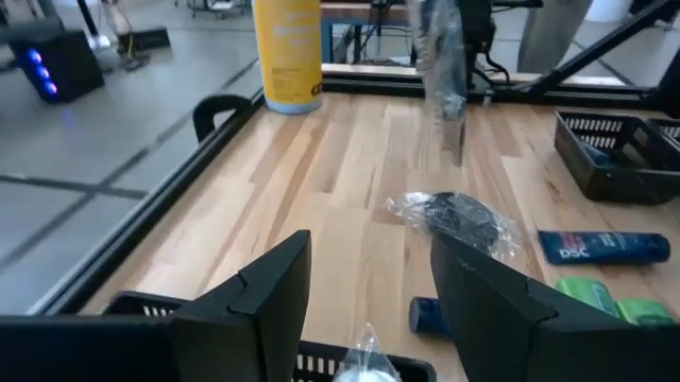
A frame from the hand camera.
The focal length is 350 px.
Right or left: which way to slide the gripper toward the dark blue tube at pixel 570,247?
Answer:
Right.
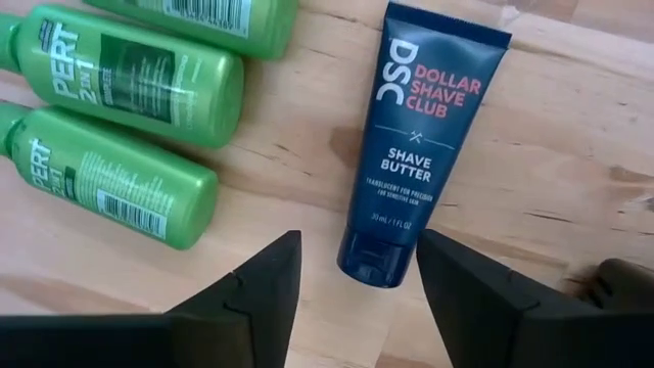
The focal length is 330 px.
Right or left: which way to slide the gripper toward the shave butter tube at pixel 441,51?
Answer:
Right.
